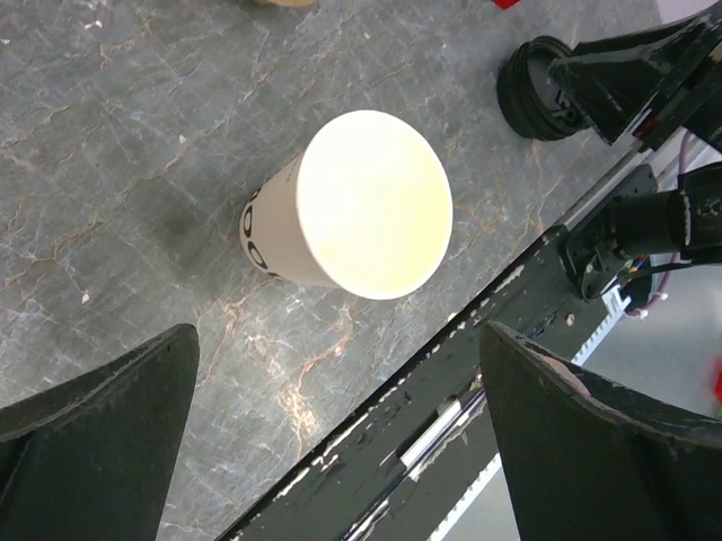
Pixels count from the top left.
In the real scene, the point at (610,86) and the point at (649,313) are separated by 0.326 m, point to point.
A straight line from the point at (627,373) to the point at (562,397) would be 0.538 m long.
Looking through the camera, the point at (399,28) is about 0.385 m away.
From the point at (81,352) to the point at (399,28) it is 0.323 m.
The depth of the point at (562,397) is 0.093 m.
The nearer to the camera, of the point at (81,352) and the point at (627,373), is the point at (81,352).
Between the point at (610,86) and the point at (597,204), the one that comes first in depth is the point at (610,86).
